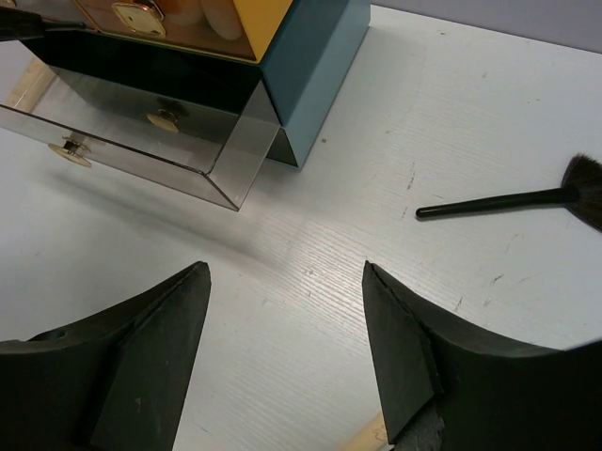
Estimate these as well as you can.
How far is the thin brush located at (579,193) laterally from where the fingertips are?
Roughly 27.3 centimeters to the right for the thin brush located at (579,193).

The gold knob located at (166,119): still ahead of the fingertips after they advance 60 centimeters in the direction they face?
no

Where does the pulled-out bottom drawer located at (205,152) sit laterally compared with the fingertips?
11.4 centimeters to the left to line up with the pulled-out bottom drawer located at (205,152).

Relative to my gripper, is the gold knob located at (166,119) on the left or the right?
Confirmed: left.

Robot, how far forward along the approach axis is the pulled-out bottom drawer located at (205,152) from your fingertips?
Something like 28.1 centimeters.

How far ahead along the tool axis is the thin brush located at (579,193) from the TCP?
17.0 centimeters.

